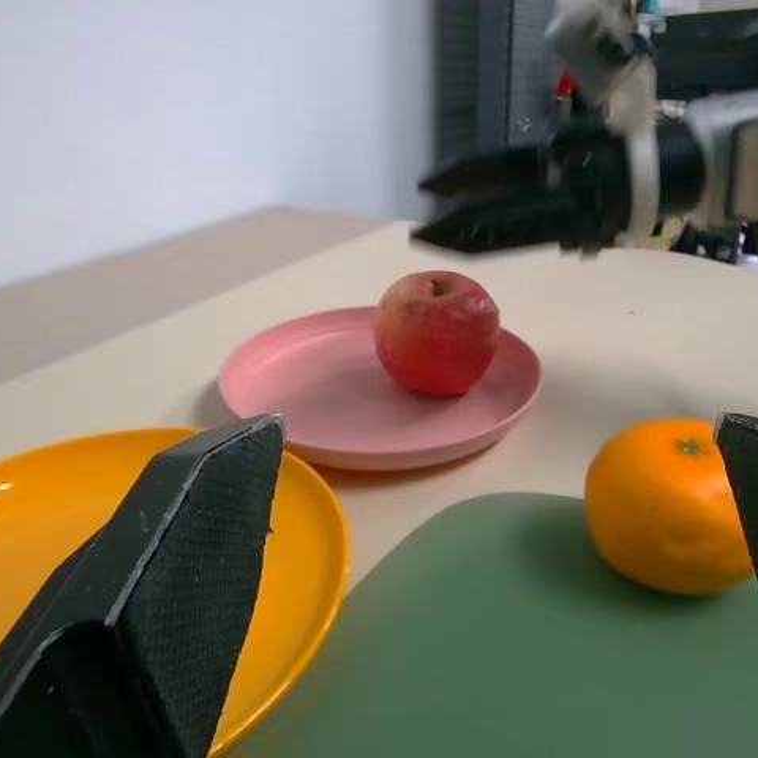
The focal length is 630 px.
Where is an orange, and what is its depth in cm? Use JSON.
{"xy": [659, 504], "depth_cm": 22.6}
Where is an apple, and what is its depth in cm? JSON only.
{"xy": [435, 319], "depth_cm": 35.3}
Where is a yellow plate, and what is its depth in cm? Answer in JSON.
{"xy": [18, 514], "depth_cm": 27.6}
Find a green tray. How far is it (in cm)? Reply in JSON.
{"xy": [491, 640], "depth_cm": 22.5}
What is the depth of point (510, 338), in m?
0.416
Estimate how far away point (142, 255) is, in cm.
66.0
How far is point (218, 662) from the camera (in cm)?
7.4
